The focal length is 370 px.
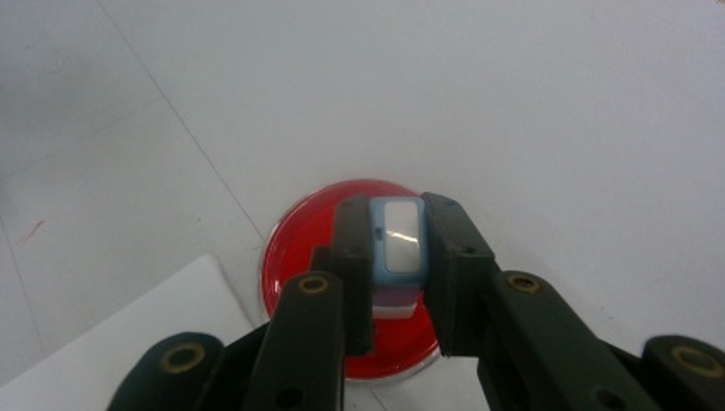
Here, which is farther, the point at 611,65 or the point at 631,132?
the point at 611,65

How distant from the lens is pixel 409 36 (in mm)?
219

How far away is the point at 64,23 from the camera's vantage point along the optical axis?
0.24 metres

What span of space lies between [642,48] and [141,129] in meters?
0.28

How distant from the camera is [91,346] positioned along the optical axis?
142 millimetres

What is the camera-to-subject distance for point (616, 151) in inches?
6.89

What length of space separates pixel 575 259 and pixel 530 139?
0.06m

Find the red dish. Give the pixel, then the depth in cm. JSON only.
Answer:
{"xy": [300, 249], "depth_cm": 14.4}

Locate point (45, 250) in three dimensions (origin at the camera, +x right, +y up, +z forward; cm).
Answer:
(-14.0, -2.0, 16.3)

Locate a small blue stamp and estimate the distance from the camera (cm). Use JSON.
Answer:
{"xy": [397, 245], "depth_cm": 9.0}

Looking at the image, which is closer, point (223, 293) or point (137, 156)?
point (223, 293)

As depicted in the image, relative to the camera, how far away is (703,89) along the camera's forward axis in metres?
0.19

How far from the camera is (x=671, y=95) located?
19.0 centimetres

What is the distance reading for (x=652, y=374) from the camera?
0.06 m

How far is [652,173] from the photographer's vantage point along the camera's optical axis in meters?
0.17

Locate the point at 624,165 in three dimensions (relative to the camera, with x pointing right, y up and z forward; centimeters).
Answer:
(12.2, 1.8, 17.1)

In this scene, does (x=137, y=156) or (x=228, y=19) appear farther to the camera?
(x=228, y=19)

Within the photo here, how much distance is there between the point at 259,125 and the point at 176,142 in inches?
1.66

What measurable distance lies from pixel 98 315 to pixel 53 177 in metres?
0.08
